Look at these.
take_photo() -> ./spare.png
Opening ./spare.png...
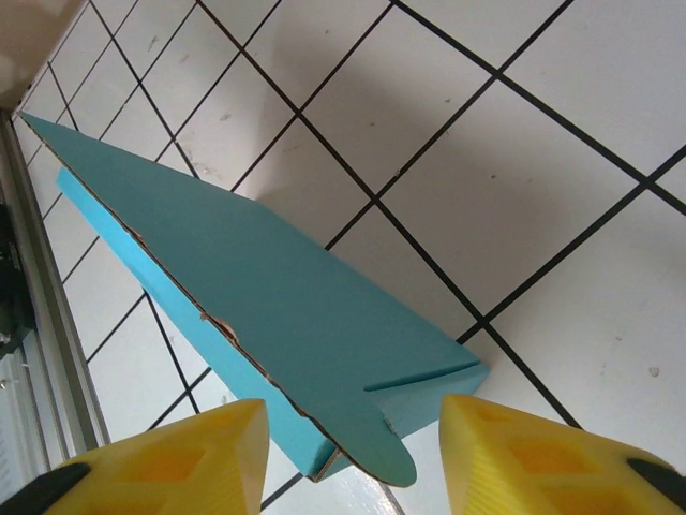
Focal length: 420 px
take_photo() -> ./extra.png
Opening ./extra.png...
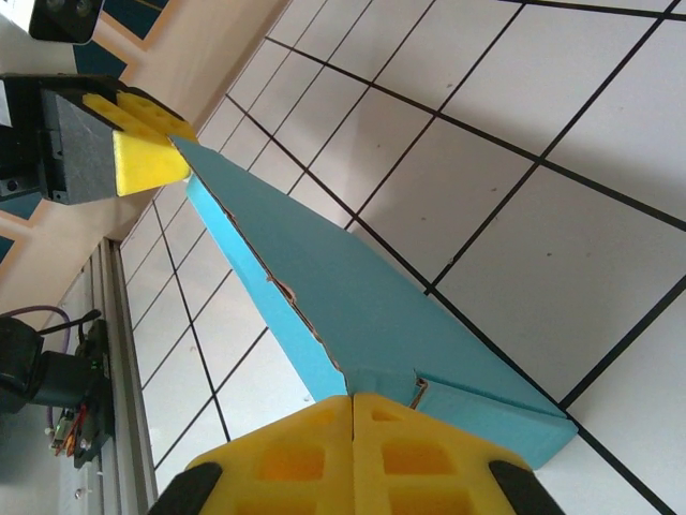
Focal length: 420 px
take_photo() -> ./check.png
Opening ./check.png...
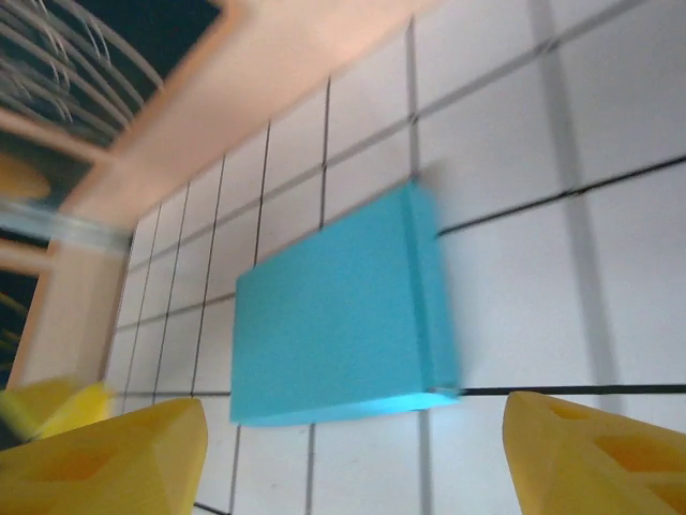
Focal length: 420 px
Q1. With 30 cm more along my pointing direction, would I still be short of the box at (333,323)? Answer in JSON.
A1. {"estimate": false}

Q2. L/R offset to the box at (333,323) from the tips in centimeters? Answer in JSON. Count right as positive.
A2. {"right_cm": -0.9}

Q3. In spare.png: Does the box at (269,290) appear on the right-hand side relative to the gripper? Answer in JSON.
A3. {"estimate": false}

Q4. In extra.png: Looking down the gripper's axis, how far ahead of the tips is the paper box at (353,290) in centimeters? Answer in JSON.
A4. {"estimate_cm": 7.8}

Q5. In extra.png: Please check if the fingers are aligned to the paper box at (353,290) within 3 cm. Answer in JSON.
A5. {"estimate": true}

